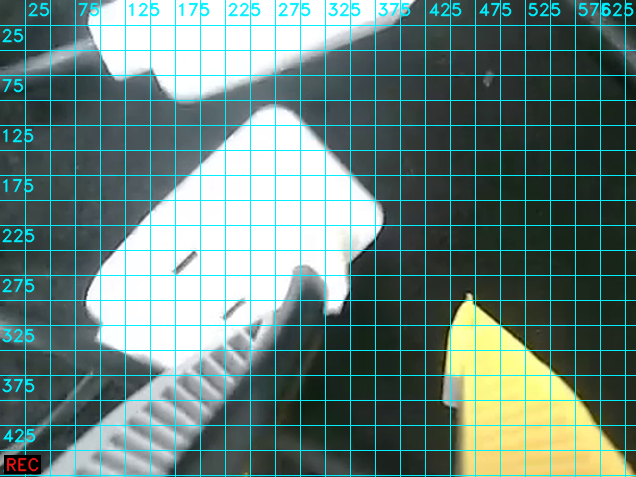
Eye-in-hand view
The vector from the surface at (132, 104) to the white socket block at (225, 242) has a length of 31 mm.
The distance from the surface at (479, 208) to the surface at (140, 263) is 66 mm.
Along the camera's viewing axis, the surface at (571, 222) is 137 mm out.
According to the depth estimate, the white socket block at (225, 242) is 117 mm from the camera.
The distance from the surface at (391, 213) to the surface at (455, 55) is 33 mm.
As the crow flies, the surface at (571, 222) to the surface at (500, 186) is 17 mm.
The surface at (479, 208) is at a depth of 134 mm.
